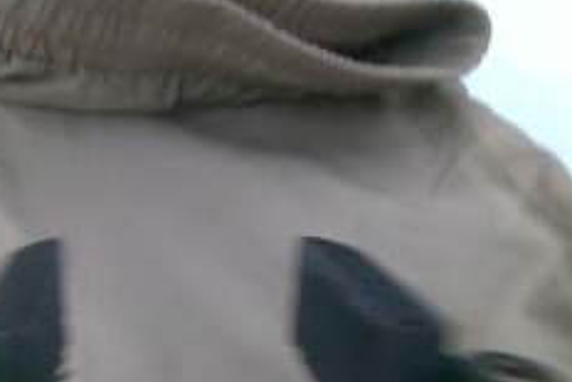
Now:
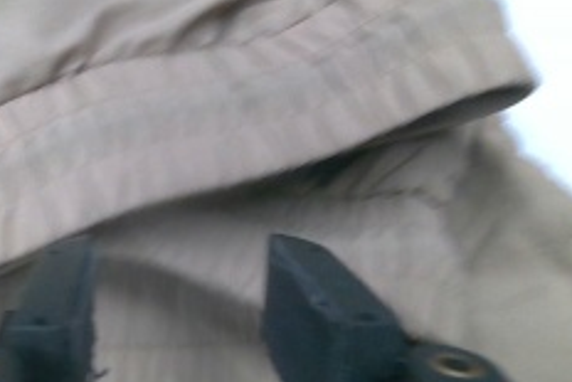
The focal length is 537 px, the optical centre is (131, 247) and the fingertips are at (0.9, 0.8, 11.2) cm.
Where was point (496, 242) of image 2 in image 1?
[454, 169]
